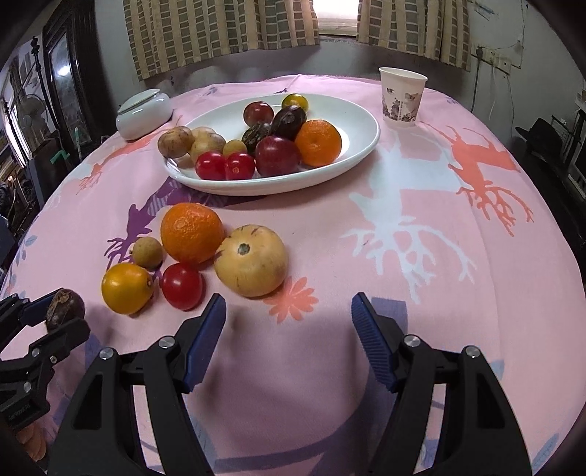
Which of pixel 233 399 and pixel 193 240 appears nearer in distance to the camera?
pixel 233 399

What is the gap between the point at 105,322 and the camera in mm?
130

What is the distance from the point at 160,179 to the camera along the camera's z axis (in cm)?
23.9

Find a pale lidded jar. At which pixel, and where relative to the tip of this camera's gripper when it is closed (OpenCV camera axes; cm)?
(144, 115), offset (-30.0, -28.9, 20.9)

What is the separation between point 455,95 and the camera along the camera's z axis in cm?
64.7

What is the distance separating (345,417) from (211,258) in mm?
138

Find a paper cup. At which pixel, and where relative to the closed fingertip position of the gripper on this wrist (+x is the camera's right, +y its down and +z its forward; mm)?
(401, 97), offset (152, -231, 108)

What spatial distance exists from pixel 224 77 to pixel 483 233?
3.744 ft

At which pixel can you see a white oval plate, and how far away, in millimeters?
(352, 114), 260 millimeters

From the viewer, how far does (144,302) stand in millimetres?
130

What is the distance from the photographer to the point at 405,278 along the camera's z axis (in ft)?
0.443

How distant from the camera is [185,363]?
0.217 feet

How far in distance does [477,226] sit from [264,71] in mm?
1031

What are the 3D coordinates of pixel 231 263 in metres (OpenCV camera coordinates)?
(-0.034, 0.014, 0.127)

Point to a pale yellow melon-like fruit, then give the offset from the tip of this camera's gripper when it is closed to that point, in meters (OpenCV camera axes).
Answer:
(251, 260), offset (-0.023, -0.025, -0.004)

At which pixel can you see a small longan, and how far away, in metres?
[147, 252], 0.144 metres

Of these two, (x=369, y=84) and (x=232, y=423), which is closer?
(x=232, y=423)

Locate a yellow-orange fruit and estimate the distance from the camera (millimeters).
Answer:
[127,287], 119 millimeters

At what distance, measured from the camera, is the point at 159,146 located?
0.197 metres

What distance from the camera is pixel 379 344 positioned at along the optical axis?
3.03 inches

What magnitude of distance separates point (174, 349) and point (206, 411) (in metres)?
0.063

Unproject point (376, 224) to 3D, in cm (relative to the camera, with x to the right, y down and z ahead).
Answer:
(6.7, -1.1, 16.7)

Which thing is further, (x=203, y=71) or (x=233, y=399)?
(x=203, y=71)
